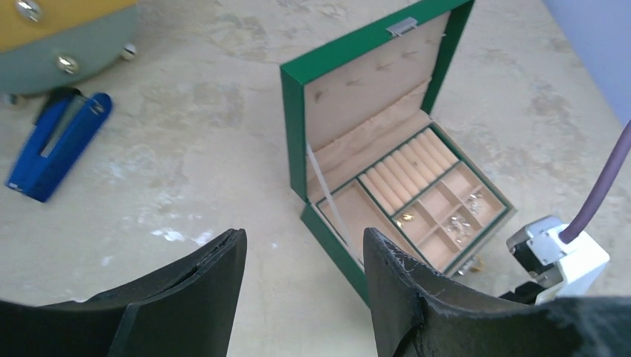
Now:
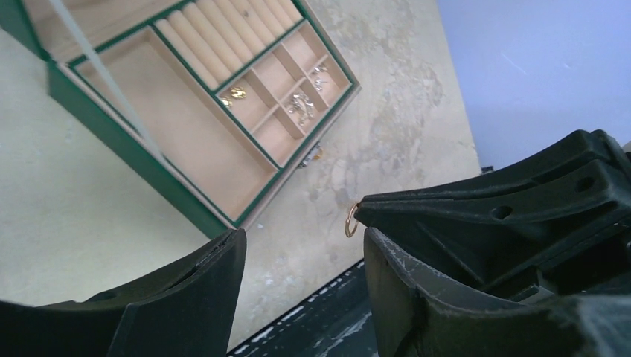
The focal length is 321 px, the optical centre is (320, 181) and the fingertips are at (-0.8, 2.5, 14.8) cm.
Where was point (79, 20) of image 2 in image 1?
[325, 179]
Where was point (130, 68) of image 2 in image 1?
[344, 203]
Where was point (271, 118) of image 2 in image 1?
[432, 235]
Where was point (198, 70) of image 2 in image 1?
[381, 202]
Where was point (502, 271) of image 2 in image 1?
out of view
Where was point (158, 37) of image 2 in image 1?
[360, 184]
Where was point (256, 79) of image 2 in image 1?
[421, 207]
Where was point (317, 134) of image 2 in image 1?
[471, 249]
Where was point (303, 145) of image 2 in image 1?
[459, 257]
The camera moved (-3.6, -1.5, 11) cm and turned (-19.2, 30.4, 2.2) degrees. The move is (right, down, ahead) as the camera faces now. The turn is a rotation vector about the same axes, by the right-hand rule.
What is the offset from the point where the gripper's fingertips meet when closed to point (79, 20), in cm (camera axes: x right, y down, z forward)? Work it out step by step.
Match in image 1: (325, 179)
Lens distortion: small
Corrected for the turn = (325, 179) rotated by (19.2, -30.4, -2.2) degrees = (128, 58)
Disparity in x = 128 - 79 = 49 px
Pixels from centre = 128 - 320 = -192 px
Depth = (focal length * move right - pixels from centre * move ahead) / disparity = (321 * (-3.6) - (-192) * 11) / 49 = (-1155.6 - (-2112)) / 49 = 956.4 / 49 = 19.5 cm
Right of the camera ~ -14.9 cm
Down from the camera ~ -10.0 cm
From the fingertips = (right, down, depth) - fingertips = (-14.9, -10.0, 19.5) - (-0.8, 2.5, 14.8) = (-14.1, -12.5, 4.7) cm
Would closing now pinch that exact spot? no
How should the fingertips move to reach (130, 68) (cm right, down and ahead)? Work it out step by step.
Match in image 1: (344, 203)
Lens distortion: small
Corrected for the turn = (344, 203) rotated by (19.2, -30.4, -2.2) degrees = (157, 89)
Disparity in x = 157 - 130 = 27 px
Pixels from centre = 157 - 320 = -163 px
Depth = (focal length * move right - pixels from centre * move ahead) / disparity = (321 * (-3.6) - (-163) * 11) / 27 = (-1155.6 - (-1793)) / 27 = 637.4 / 27 = 23.6 cm
Right of the camera ~ -14.2 cm
Down from the camera ~ -8.5 cm
From the fingertips = (right, down, depth) - fingertips = (-14.2, -8.5, 23.6) - (-0.8, 2.5, 14.8) = (-13.4, -11.0, 8.8) cm
Would closing now pinch that exact spot? no
